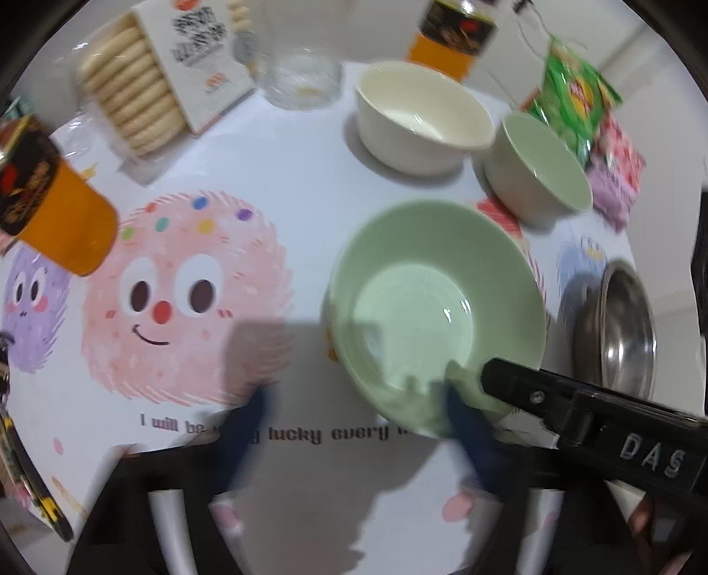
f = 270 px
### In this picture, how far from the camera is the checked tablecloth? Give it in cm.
I can't spot any checked tablecloth.

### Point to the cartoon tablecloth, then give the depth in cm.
185,301, 15.4 cm

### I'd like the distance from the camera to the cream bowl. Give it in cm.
Approximately 23.2 cm.

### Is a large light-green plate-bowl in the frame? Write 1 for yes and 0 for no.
1

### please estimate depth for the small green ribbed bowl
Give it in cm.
I'd say 23.3 cm.

